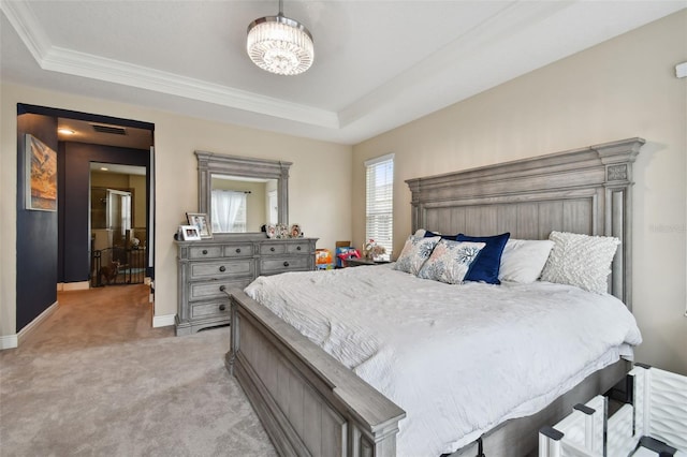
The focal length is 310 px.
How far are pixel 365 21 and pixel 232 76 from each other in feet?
5.19

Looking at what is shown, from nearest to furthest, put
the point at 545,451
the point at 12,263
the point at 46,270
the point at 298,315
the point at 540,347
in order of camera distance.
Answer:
1. the point at 545,451
2. the point at 540,347
3. the point at 298,315
4. the point at 12,263
5. the point at 46,270

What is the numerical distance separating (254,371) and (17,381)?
6.44 ft

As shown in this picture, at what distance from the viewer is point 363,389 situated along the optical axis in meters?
1.04

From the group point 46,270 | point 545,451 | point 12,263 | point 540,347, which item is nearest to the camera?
point 545,451

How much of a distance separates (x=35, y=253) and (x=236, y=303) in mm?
3191

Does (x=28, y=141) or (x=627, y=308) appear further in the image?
(x=28, y=141)

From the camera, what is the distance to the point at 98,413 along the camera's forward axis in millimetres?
2018

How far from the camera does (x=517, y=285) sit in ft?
7.27

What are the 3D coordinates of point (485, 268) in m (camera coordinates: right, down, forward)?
(1.08, 0.31, 2.37)

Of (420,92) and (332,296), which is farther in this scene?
(420,92)

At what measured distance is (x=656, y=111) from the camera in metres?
2.09

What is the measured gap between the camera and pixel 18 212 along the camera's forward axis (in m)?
3.25

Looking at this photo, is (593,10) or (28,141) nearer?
(593,10)

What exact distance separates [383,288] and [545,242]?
4.32ft

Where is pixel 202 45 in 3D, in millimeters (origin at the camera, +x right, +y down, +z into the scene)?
(-1205, -1562, 2654)

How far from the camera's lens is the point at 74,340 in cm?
328

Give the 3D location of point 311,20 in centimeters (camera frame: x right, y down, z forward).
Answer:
(-24, -156, 234)

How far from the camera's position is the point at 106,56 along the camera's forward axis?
2.83 meters

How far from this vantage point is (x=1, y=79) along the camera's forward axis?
298cm

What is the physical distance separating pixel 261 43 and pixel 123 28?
129 centimetres

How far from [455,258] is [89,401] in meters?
2.81

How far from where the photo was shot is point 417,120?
13.0 ft
